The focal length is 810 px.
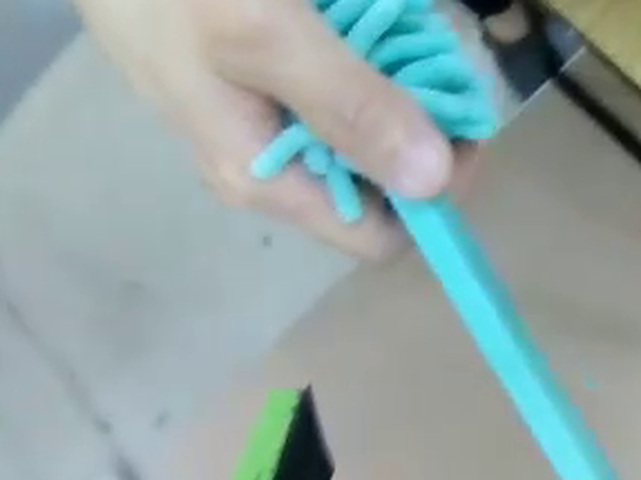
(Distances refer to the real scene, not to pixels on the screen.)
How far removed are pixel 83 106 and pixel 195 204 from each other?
379 mm

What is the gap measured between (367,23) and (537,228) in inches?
13.99

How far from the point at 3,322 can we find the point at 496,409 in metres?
1.509

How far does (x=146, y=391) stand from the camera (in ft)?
5.239

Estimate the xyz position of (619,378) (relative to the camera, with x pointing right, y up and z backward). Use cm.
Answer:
(18.3, -9.0, -47.7)

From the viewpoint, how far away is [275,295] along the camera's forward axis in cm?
150.2

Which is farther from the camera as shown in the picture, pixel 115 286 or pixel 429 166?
pixel 115 286

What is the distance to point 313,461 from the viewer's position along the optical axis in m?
0.134

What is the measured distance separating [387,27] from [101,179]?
1581 mm

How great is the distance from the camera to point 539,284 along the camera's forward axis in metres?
0.504

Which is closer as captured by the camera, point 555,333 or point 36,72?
point 555,333

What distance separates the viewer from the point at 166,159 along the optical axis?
63.95 inches

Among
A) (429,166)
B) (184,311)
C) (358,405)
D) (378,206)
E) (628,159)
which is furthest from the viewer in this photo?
(184,311)

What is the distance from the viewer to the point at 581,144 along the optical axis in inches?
19.78

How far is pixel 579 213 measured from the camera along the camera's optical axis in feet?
1.636

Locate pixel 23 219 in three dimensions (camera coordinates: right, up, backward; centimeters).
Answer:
(-67.4, 3.2, -175.7)

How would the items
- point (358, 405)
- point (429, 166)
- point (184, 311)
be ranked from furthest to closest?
point (184, 311) → point (358, 405) → point (429, 166)

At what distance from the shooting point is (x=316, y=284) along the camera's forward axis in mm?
1473

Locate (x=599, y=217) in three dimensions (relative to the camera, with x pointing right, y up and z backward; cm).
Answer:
(17.6, 1.3, -49.3)

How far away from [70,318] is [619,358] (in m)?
1.410

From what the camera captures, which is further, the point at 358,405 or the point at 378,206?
the point at 358,405

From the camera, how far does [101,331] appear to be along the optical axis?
1650 millimetres

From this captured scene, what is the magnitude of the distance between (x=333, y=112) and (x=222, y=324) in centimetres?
140.7
